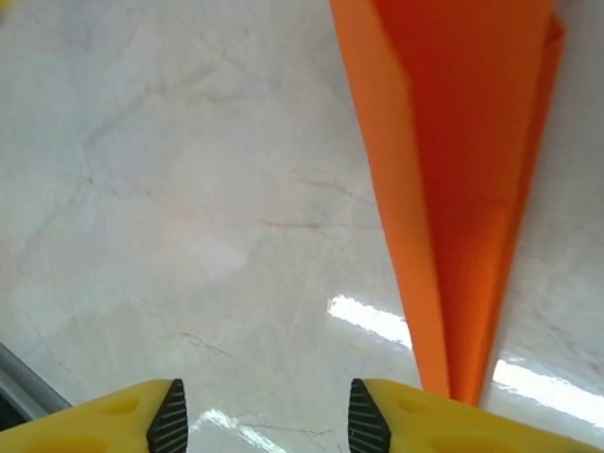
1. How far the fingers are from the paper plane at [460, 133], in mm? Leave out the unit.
91
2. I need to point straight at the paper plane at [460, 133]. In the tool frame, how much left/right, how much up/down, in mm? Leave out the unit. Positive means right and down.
(53, -30)
